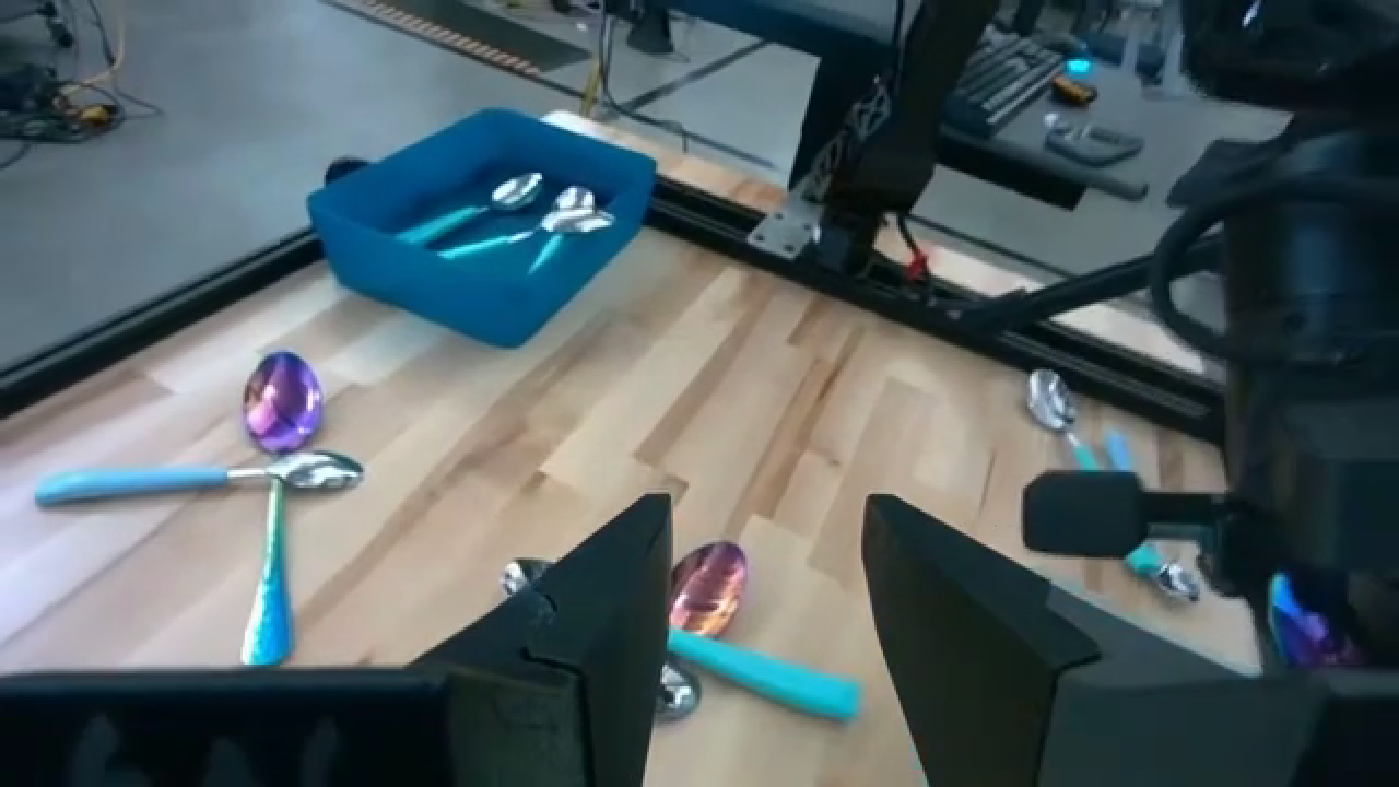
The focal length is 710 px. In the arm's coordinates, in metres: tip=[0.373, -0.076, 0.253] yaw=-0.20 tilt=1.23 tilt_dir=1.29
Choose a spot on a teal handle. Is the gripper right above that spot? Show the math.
Teal handle: pixel (770, 672)
Spot straight below the gripper: below the picture
Error right in the picture ≈ 0.075 m
Error up in the picture ≈ 0.115 m
Picture right, in the arm's axes = (cos(yaw), sin(yaw)) = (cos(-0.20), sin(-0.20)) = (0.980, -0.199)
Picture up, in the arm's axes = (-sin(yaw), cos(yaw)) = (0.199, 0.980)
Move = error right × picture right + error up × picture up = 0.075 × (0.980, -0.199) + 0.115 × (0.199, 0.980) = (0.096, 0.098) m
New position = tip + move = (0.373, -0.076) + (0.096, 0.098) = (0.469, 0.022) m
Length of the move = √(0.096² + 0.098²) = 0.137 m
Lined up (within 0.02 m)? 0.137 ≥ 0.02, so no
